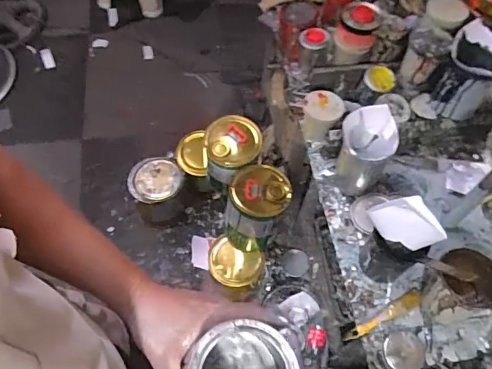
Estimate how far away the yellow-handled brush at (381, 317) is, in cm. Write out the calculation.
Edges: (344, 341), (420, 294)
True size parallel to the image plane: about 17.7 cm
Size in pixels = sqrt((420 - 344)^2 + (341 - 294)^2) = 89 px
Focal length: about 440 px
Depth = focal length * true size / size in pixels = 440 * 17.7 / 89 = 87.5 cm
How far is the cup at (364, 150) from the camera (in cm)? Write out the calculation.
Edges: (371, 105), (358, 195)
True size parallel to the image plane: about 19.9 cm
Size in pixels = sqrt((371 - 358)^2 + (195 - 105)^2) = 91 px
Depth = focal length * true size / size in pixels = 440 * 19.9 / 91 = 96.2 cm
